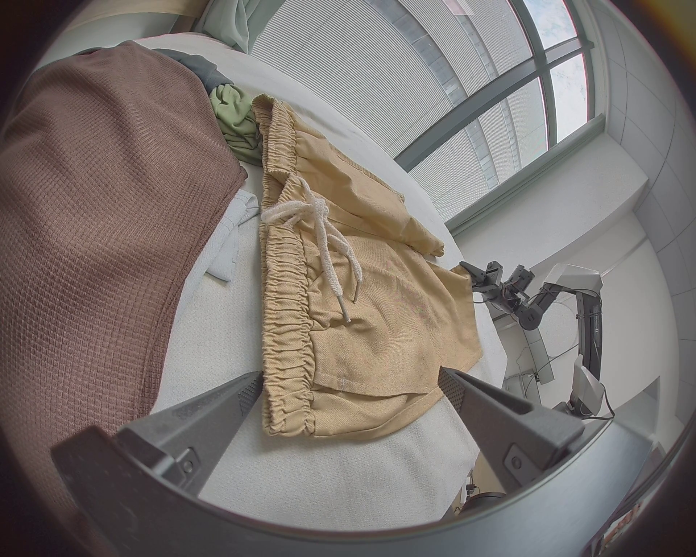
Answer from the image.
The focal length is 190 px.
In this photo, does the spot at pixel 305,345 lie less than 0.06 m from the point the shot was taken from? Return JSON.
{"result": false}
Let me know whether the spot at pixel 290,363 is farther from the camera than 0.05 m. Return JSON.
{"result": true}
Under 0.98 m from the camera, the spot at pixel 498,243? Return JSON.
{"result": false}
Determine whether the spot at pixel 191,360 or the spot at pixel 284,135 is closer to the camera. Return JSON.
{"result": "spot at pixel 191,360"}
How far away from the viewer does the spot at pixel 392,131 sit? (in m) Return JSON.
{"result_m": 1.099}
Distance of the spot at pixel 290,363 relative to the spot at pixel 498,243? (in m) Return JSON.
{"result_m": 2.269}
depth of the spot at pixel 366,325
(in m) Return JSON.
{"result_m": 0.165}
